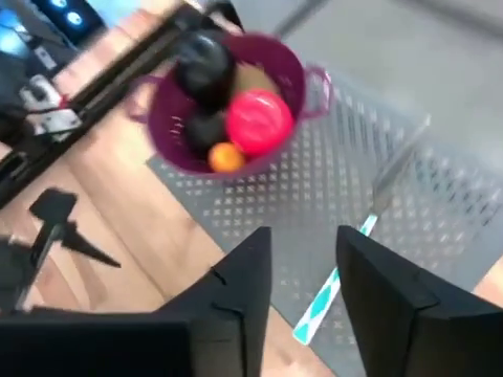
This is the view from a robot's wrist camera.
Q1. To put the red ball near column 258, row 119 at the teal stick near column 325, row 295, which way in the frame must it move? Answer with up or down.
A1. down

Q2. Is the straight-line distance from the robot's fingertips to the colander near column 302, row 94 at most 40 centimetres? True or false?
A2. true

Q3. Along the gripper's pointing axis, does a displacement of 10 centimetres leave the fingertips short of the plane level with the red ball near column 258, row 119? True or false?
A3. true

